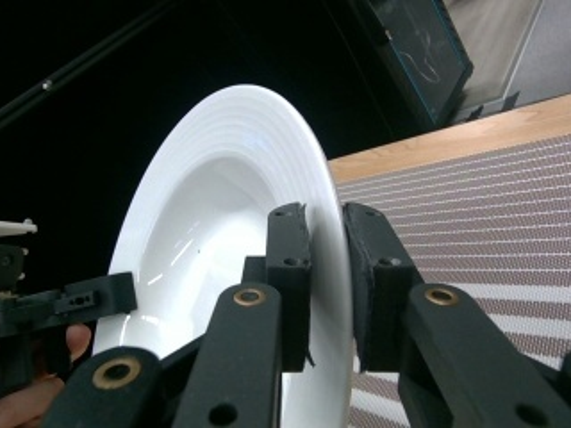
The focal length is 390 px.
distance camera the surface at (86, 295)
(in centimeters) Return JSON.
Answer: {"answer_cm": 21.6}
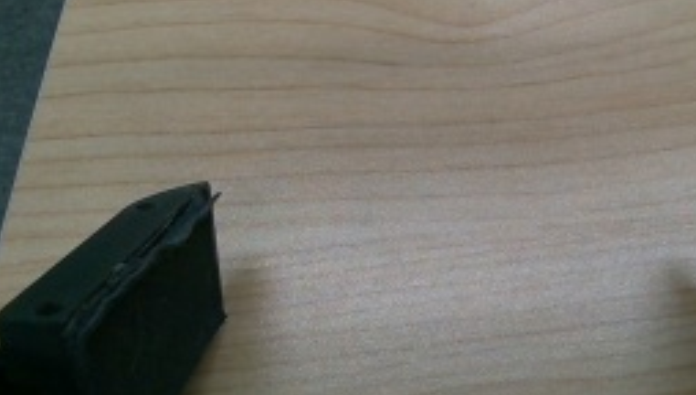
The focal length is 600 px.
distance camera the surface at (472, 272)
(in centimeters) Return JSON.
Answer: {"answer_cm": 10.5}
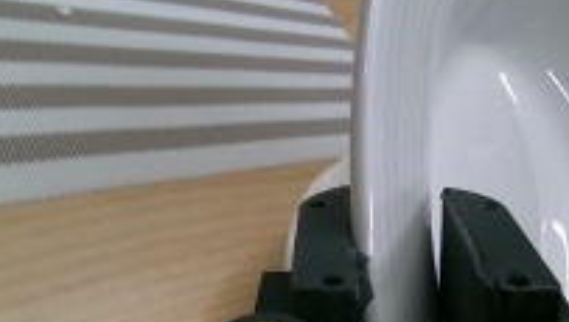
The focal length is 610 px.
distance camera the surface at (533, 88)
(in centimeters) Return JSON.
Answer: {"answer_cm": 18.4}
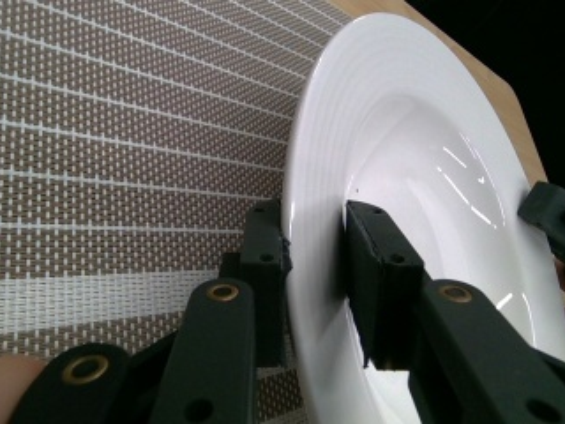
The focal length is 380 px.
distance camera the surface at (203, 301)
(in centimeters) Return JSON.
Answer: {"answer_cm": 6.8}
